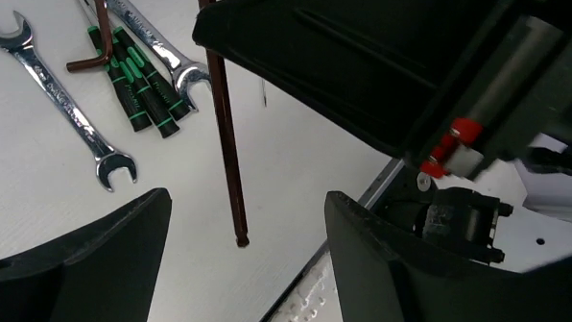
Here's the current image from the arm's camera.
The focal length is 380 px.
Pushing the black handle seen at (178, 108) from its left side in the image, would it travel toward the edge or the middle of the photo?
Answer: the middle
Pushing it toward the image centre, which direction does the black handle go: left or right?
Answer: right
